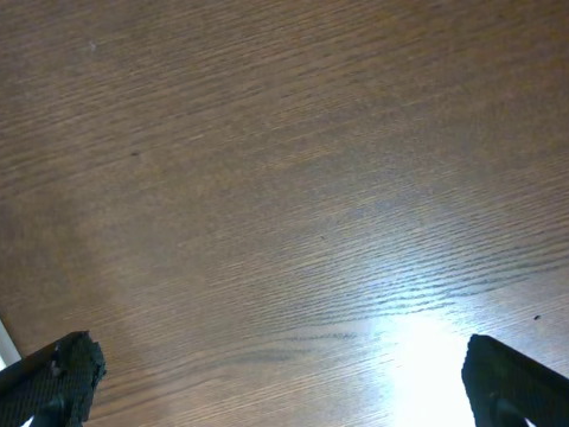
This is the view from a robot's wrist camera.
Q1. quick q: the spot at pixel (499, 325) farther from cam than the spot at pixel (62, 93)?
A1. yes

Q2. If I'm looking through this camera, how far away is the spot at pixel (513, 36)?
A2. 24.6 cm

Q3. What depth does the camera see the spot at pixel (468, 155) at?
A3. 26.1 cm

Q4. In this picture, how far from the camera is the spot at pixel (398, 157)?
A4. 25.7 cm

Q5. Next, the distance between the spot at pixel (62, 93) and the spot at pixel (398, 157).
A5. 21.6 cm

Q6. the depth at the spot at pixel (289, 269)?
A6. 26.7 cm

